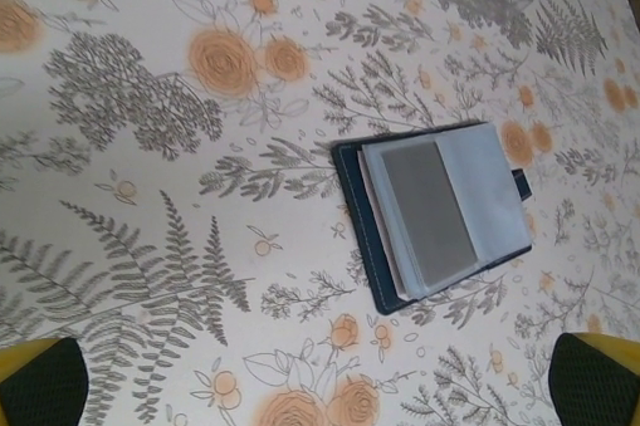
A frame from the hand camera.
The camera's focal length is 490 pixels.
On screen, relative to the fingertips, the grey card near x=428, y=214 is higher.
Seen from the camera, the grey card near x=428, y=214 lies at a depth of 30.8 centimeters.
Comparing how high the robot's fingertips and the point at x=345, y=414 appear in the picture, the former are higher.
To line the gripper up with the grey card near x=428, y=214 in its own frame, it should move 7.3 centimeters to the right and 8.2 centimeters down.
